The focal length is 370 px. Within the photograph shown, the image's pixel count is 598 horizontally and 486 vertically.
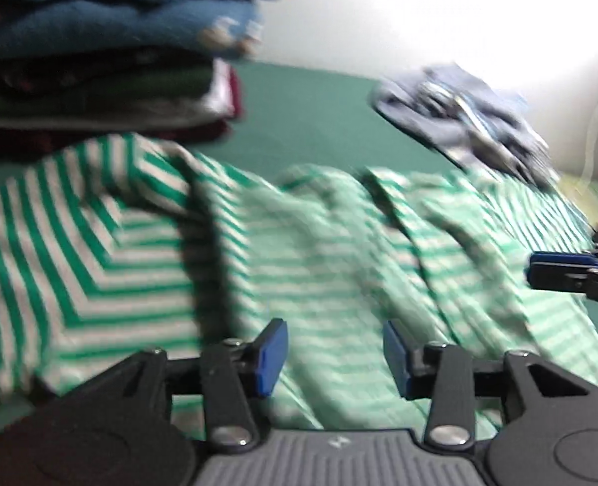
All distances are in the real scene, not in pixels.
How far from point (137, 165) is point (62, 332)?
12.5 centimetres

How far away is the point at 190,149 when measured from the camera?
1.048 ft

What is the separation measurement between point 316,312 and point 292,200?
9.1cm

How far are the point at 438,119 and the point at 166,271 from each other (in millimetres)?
409

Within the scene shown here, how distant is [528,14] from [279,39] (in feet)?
1.501

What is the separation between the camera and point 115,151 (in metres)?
0.239

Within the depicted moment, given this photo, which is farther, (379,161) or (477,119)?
(477,119)

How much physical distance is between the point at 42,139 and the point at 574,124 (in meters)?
1.095

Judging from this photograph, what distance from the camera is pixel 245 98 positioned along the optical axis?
1.314ft

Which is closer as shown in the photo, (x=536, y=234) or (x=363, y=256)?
(x=363, y=256)

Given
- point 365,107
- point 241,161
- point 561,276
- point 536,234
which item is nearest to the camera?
point 561,276

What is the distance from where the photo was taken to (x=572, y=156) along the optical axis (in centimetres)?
86.7

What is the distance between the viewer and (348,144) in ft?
1.295

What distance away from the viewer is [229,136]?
34.7 cm

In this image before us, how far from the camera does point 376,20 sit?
0.466 meters

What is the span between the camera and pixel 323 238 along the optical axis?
26.2 centimetres

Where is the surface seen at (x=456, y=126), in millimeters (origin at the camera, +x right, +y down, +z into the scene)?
(208, -157, 449)

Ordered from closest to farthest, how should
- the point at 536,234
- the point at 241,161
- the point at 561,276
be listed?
the point at 561,276
the point at 241,161
the point at 536,234

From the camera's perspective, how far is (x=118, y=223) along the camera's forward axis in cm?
24.4

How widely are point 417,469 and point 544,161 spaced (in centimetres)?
60.2

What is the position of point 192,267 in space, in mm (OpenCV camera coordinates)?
(-72, 16, 241)

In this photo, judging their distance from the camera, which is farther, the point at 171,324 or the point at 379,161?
the point at 379,161

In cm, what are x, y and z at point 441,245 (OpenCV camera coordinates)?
(11.7, 0.3, 29.1)
